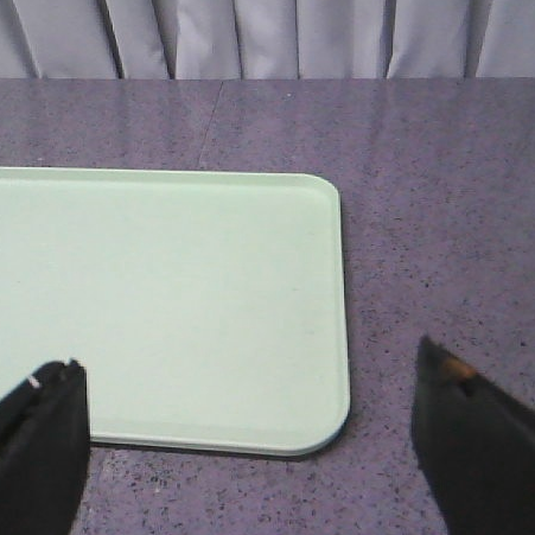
[INFO] forward gap from the jaw tips along the gripper's pointing direction to the tray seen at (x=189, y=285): 269 millimetres
[INFO] gripper lateral delta to the tray: Left by 37 millimetres
